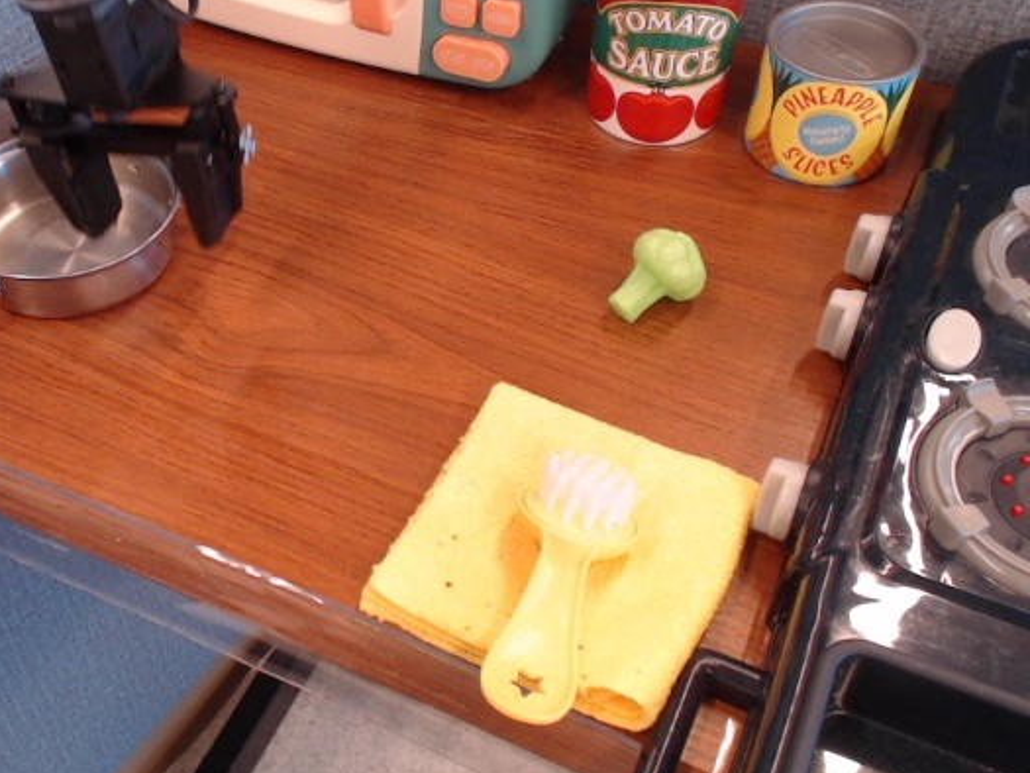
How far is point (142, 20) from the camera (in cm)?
43.5
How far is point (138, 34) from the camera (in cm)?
43.3
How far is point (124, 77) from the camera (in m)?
0.428
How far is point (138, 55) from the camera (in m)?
0.435
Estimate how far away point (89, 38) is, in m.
0.416
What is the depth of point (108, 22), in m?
0.416
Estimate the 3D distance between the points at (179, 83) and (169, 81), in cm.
0.5
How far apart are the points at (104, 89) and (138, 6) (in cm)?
3.2
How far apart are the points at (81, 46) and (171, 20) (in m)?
0.045
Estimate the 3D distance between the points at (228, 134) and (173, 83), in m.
0.028
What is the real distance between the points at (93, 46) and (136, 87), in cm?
2.3
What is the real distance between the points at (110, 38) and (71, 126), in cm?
5.8
